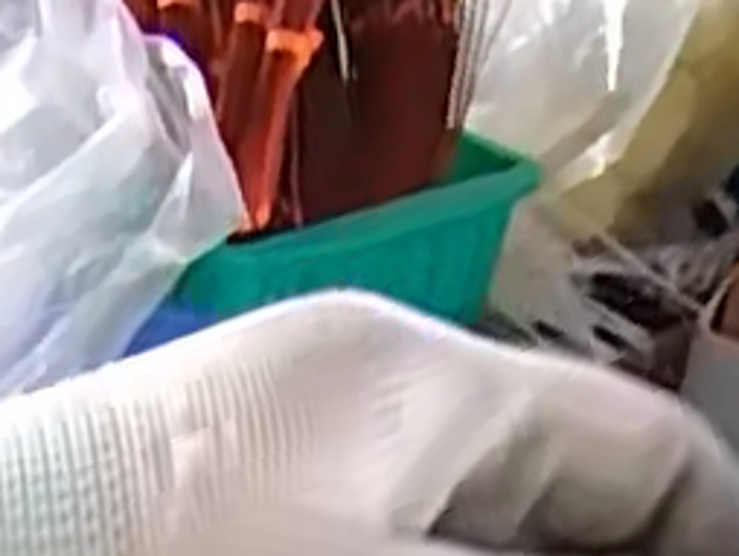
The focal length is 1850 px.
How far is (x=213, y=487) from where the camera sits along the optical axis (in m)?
0.21

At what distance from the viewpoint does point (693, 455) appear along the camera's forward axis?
246mm

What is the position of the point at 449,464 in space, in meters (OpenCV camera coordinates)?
(0.010, 0.024, 0.233)

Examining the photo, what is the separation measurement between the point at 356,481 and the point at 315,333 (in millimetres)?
20

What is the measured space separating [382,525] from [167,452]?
31 mm

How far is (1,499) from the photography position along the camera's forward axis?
0.21 meters

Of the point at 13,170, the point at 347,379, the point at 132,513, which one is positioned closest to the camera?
the point at 132,513

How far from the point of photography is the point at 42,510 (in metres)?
0.21

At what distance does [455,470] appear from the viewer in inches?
9.18

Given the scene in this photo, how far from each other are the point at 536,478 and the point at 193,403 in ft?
0.16

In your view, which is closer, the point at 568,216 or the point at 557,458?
the point at 557,458

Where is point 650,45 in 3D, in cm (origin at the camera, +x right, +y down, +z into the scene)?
(10.4, -8.6, 69.7)

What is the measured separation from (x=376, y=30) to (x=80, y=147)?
0.25 meters

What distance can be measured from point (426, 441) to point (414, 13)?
0.51 meters

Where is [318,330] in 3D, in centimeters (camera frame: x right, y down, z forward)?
(-0.6, 0.7, 23.4)

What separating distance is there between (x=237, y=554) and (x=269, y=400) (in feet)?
0.08

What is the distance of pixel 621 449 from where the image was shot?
0.801 feet

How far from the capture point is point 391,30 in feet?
2.40

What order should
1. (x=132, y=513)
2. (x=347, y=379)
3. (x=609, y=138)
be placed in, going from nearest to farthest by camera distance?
(x=132, y=513)
(x=347, y=379)
(x=609, y=138)

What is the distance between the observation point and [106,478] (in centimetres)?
21.0

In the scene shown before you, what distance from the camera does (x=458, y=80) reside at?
0.73 m

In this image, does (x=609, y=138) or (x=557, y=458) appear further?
(x=609, y=138)

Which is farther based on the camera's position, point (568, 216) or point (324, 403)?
point (568, 216)
